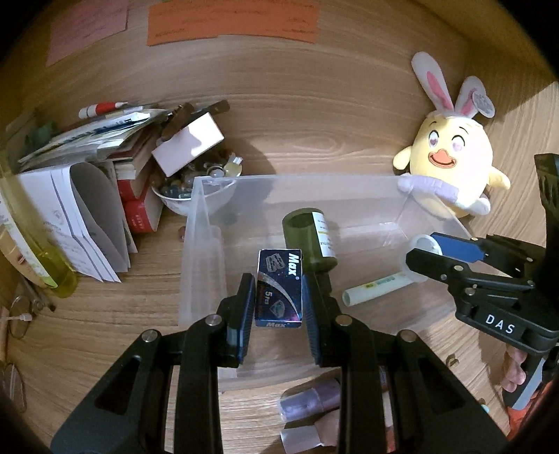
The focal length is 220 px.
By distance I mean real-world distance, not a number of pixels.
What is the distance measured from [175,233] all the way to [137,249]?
0.051m

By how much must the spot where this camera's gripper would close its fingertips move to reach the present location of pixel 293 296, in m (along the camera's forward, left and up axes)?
(-0.012, -0.009, -0.006)

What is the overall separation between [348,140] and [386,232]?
15.4 centimetres

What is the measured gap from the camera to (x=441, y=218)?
19.4 cm

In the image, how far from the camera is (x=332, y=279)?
0.660ft

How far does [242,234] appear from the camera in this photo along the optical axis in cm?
22.8

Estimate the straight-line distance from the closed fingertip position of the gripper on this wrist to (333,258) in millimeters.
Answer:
61

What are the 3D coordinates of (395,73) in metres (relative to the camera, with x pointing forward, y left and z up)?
(0.234, -0.181, 0.236)

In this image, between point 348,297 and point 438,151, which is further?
point 438,151

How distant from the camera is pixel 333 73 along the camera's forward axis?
0.757 ft

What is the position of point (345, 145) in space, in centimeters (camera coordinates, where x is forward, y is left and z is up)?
(31.4, -10.6, 12.7)

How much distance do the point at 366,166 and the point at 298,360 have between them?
0.325 meters

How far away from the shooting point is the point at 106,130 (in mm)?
124

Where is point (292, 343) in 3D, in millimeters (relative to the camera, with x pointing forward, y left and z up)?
(153, -11, -94)

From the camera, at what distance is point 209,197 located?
187mm

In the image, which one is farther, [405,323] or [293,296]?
[405,323]

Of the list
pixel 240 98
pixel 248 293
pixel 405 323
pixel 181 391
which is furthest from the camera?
pixel 240 98

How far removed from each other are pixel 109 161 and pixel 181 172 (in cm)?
8.2

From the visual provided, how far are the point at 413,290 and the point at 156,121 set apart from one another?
31.9 cm

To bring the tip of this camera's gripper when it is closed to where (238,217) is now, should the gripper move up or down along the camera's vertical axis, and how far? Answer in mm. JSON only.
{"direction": "up", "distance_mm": 43}

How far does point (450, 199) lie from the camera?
22.1 cm

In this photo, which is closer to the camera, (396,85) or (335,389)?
(335,389)

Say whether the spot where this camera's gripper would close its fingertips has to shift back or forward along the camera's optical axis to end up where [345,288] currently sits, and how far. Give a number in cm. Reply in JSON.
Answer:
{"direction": "forward", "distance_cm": 6.4}

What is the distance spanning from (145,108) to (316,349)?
256 mm

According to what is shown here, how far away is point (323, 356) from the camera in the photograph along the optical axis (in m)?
0.064

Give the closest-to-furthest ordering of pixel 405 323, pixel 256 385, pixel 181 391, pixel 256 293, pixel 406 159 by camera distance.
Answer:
pixel 181 391 < pixel 256 385 < pixel 256 293 < pixel 405 323 < pixel 406 159

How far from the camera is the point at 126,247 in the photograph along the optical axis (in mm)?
184
